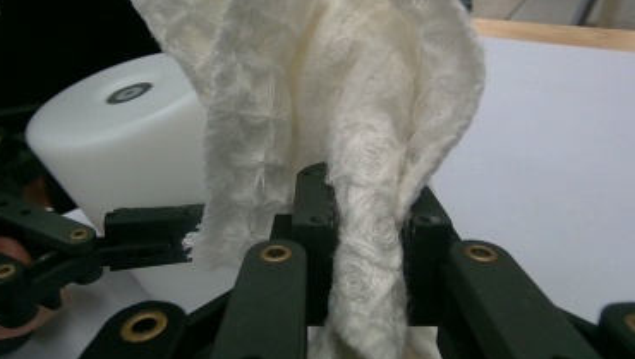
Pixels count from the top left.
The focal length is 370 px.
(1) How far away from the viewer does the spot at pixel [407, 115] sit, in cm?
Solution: Roughly 8.9 centimeters
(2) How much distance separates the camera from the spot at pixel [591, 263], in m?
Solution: Roughly 0.188 meters
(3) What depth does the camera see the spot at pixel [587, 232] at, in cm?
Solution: Roughly 20.1 centimeters
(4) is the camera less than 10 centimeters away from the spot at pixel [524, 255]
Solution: No
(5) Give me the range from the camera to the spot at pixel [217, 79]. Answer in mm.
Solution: Roughly 89 millimeters
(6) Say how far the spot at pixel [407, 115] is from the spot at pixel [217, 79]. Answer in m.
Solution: Roughly 0.046 meters
